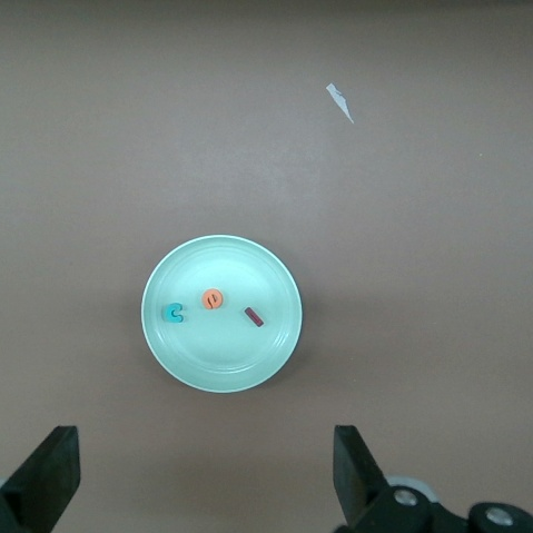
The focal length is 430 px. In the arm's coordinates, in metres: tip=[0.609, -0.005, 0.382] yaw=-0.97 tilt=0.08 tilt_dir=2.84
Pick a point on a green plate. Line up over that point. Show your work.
Green plate: at (217, 351)
Where the gripper would land: (245, 279)
Error right in the image: about -0.037 m
Error up in the image: about -0.091 m
Image right, in the arm's axes = (cos(yaw), sin(yaw)) = (cos(-0.97), sin(-0.97)) = (0.565, -0.825)
Image up, in the arm's axes = (-sin(yaw), cos(yaw)) = (0.825, 0.565)
Move = error right * image right + error up * image up = -0.037 * (0.565, -0.825) + (-0.091) * (0.825, 0.565) = (-0.096, -0.021) m
New position = tip + move = (0.609, -0.005) + (-0.096, -0.021) = (0.513, -0.026) m
Length of the move = sqrt((-0.096)^2 + (-0.021)^2) = 0.098 m
Already lined up (within 0.02 m)? 0.098 >= 0.02, so no
